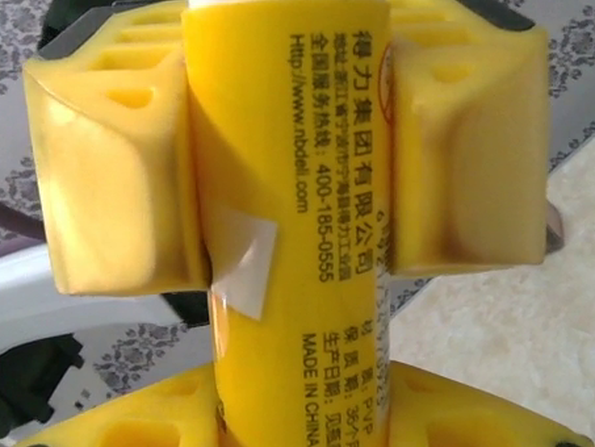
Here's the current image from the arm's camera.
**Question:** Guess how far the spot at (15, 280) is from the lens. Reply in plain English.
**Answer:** Depth: 29.4 cm.

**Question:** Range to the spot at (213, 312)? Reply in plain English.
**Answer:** Looks like 6.8 cm.

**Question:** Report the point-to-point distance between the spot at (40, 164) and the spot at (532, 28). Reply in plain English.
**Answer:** Just about 7.0 cm.

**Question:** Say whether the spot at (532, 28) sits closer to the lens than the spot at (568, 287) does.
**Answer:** yes

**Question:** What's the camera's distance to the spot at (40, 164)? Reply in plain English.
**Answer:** The camera is 6.6 cm from the spot at (40, 164).

